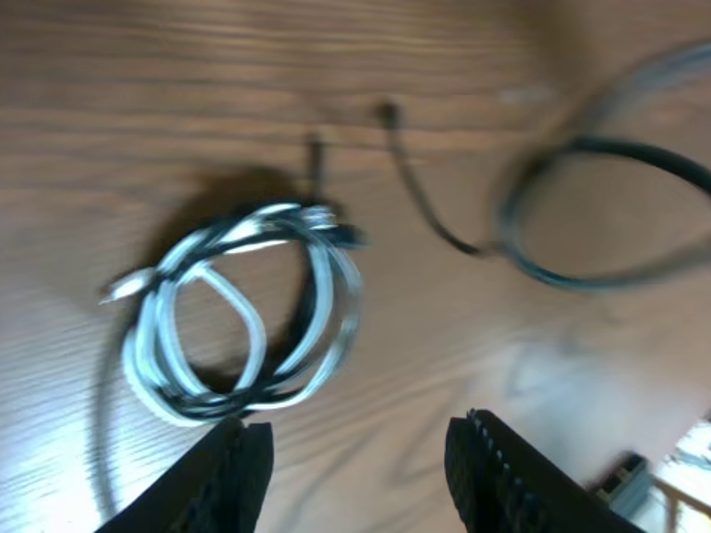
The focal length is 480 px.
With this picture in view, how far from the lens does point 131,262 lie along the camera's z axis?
0.24 metres

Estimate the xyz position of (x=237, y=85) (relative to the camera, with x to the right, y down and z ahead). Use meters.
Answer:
(-0.066, -0.102, 0.270)

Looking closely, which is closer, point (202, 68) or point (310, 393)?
point (202, 68)

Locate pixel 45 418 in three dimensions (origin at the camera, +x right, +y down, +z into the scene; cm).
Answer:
(-14.7, 7.2, 22.4)

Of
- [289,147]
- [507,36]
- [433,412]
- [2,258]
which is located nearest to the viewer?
[2,258]

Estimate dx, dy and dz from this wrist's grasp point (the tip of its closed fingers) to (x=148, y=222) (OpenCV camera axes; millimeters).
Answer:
(-105, -56, 151)

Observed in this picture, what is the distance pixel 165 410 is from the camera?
0.25 metres

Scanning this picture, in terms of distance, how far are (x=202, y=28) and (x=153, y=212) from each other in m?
0.10

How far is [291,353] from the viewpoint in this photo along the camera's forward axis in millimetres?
297

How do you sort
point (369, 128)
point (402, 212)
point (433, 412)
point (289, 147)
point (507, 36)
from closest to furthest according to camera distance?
point (289, 147) → point (369, 128) → point (402, 212) → point (433, 412) → point (507, 36)

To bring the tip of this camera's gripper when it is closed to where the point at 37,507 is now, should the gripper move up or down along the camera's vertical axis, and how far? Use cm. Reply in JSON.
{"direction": "down", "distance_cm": 8.0}

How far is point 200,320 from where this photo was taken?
265mm

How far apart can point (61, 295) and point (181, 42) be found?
5.60 inches

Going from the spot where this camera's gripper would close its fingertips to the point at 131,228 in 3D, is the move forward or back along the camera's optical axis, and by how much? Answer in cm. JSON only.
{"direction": "forward", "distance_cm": 14.6}

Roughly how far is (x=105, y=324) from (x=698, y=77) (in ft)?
2.52

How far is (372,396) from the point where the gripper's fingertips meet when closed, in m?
0.25

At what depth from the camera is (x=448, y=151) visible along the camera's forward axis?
371 mm

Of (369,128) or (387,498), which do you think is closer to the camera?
(369,128)

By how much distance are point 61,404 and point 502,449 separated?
22.7 centimetres

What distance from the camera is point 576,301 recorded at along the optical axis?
1.620 feet

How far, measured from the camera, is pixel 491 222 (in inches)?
15.97

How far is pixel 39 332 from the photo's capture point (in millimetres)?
221

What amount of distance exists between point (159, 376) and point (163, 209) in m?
0.09

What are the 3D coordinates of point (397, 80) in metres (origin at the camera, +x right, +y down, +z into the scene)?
(0.030, -0.131, 0.338)

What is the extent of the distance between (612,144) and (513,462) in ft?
1.76

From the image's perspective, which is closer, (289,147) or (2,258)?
(2,258)

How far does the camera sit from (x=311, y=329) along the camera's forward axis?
0.30 m
